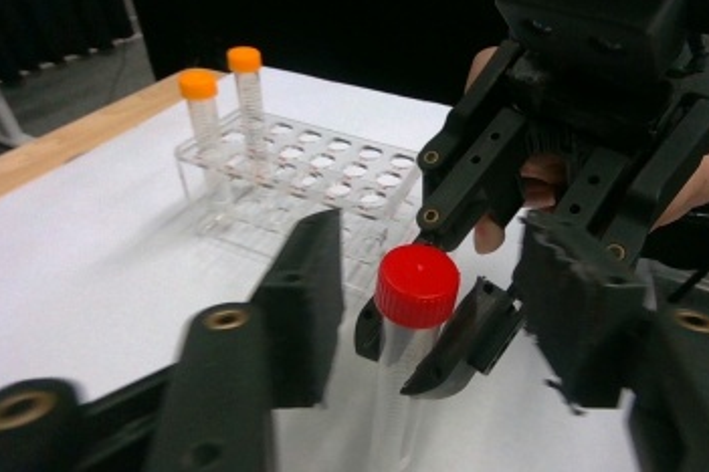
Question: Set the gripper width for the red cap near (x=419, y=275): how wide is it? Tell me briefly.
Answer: Approximately 1.9 cm.

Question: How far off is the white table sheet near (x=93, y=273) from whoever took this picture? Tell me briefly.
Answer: Approximately 29.4 cm.

